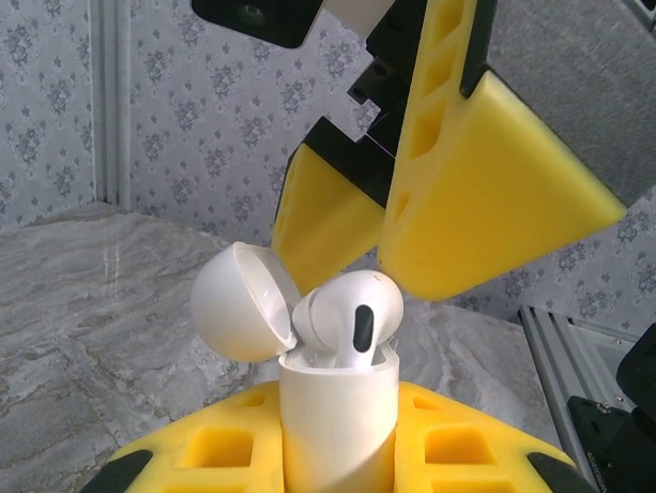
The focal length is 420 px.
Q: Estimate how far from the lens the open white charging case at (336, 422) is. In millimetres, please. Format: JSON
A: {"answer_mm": 64}
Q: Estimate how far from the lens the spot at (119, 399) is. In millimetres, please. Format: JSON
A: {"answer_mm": 349}
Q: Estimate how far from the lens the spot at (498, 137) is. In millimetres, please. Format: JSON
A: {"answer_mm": 65}
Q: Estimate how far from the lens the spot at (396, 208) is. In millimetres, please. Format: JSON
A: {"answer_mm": 80}
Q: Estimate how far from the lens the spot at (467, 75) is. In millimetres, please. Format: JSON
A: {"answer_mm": 67}
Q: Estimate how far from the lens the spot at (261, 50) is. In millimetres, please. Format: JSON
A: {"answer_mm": 627}
